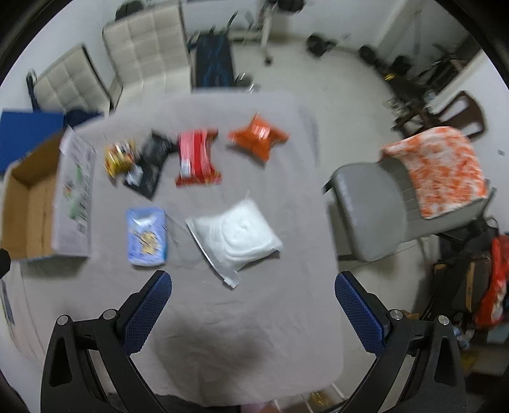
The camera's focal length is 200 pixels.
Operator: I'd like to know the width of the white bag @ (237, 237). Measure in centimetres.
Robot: about 11.7 cm
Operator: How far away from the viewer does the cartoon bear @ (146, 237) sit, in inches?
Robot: about 12.3 in
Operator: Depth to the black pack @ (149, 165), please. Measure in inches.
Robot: about 13.6 in
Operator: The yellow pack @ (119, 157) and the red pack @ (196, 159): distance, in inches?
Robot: about 6.6 in
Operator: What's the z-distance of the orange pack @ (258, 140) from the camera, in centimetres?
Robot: about 34.7 cm
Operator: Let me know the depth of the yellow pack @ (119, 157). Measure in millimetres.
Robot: about 322 mm
